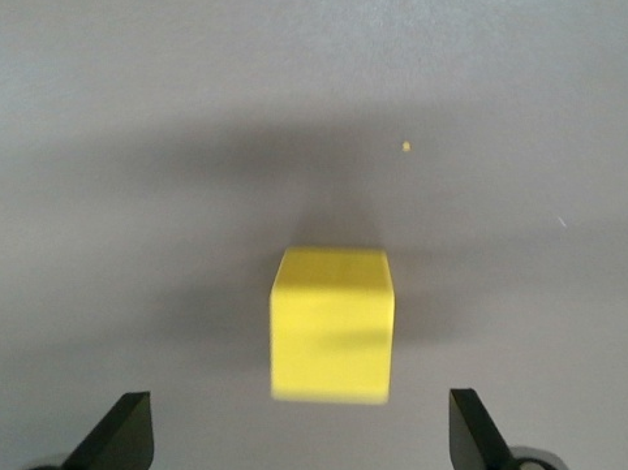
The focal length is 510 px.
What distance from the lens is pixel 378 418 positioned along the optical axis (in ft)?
0.908

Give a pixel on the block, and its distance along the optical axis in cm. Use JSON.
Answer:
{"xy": [331, 323], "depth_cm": 20.5}

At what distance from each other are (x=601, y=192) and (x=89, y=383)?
0.281m

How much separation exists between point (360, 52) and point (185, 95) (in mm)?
81

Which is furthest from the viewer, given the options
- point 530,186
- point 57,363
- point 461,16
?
point 57,363

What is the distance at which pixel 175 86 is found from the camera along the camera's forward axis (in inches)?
8.94

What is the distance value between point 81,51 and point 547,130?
0.697ft

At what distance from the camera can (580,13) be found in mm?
205

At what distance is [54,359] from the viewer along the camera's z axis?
278 mm

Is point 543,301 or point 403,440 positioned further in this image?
point 403,440

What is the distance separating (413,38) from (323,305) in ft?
0.395

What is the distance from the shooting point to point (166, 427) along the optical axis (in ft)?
0.944

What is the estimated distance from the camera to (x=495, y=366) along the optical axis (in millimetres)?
262

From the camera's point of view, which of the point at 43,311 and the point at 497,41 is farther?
the point at 43,311

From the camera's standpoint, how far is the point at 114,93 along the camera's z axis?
23.0 centimetres

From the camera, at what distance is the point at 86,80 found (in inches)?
9.00

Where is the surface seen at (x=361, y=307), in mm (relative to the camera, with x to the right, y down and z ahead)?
(19, 29, 201)

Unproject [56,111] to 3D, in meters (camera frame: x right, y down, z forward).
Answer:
(-0.119, -0.057, 0.234)
